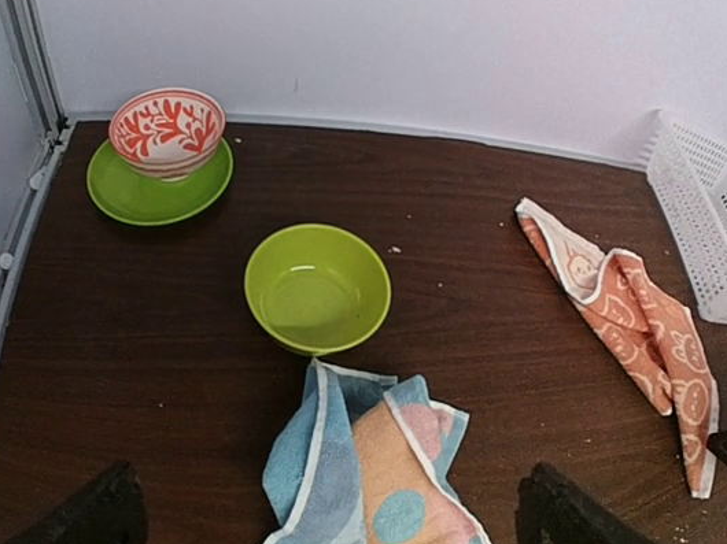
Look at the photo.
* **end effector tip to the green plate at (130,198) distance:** 0.403 m
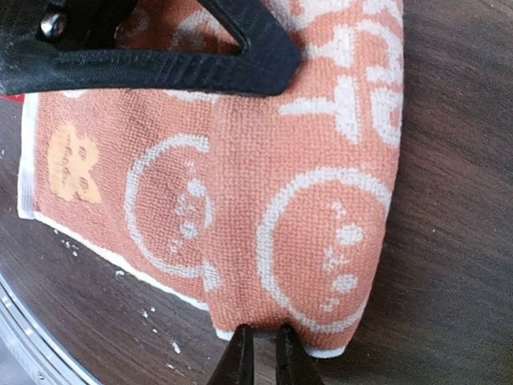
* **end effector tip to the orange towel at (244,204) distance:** 0.053 m
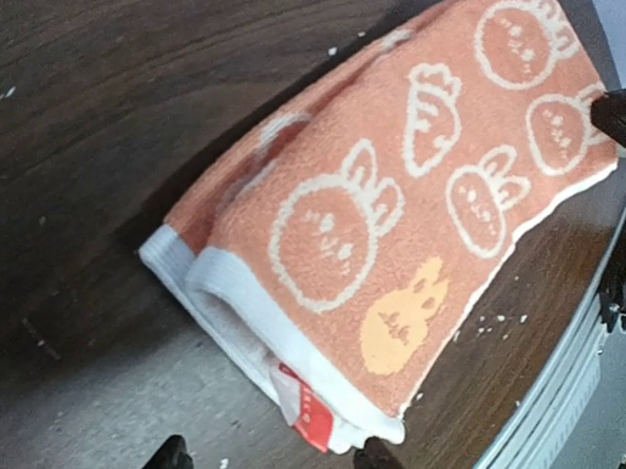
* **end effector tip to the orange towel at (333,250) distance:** 0.078 m
